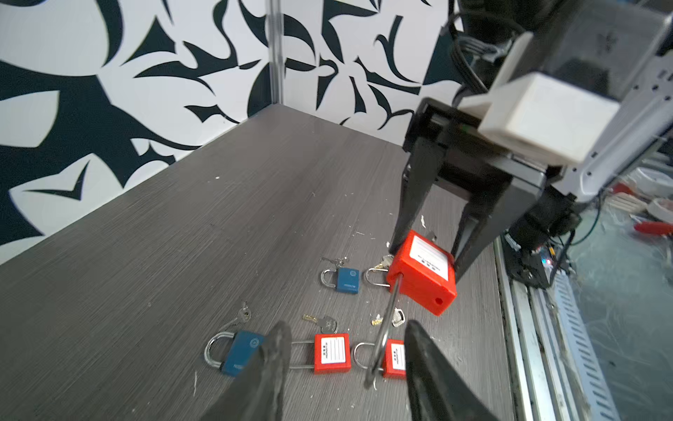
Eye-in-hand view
If you measured straight from the point at (522, 261) to the point at (118, 135) with a ruler, what would you get in centimeters?
80.2
If you measured straight from the point at (565, 316) to the point at (148, 157) with a ruler, what would you get in centimeters?
85.0
If you measured straight from the point at (182, 347) to the point at (241, 140) with a ruler, what would you get in centimeters?
47.3
